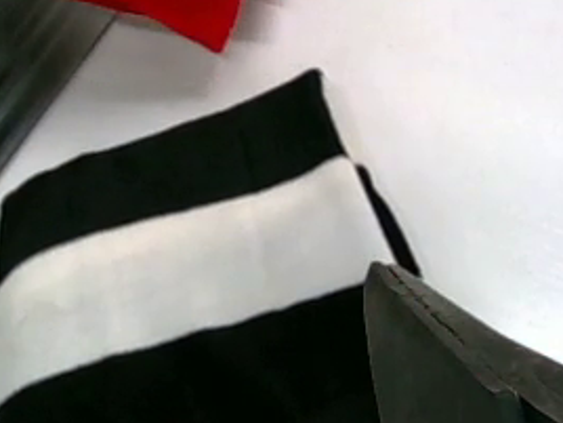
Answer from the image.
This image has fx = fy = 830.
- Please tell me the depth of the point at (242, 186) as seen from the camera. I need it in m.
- 0.397 m
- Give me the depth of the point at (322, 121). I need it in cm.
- 40.2 cm
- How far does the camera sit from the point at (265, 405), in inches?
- 13.5 in
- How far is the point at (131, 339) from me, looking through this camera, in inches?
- 14.3 in
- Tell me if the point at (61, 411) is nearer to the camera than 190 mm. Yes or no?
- no
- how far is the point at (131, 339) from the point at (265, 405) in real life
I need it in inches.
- 2.6 in
